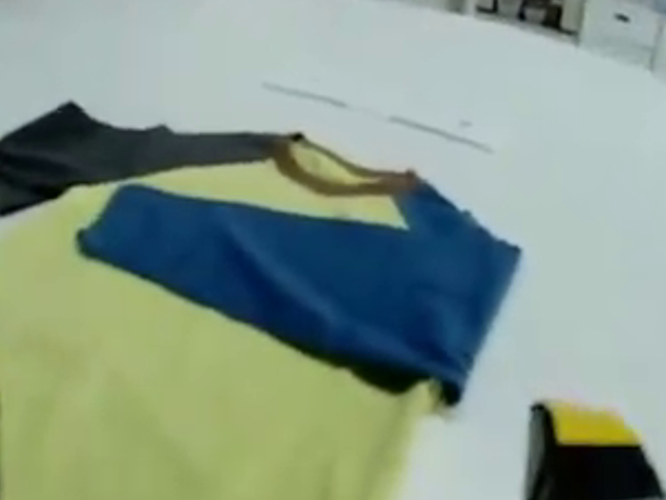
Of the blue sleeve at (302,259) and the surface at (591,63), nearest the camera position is the blue sleeve at (302,259).
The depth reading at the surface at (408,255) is 33 centimeters.
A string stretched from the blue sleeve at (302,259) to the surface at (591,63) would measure 77 centimeters.
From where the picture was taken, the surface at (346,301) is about 29 centimeters away.
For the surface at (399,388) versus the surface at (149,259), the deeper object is the surface at (149,259).
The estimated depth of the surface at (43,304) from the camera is 27 centimeters.
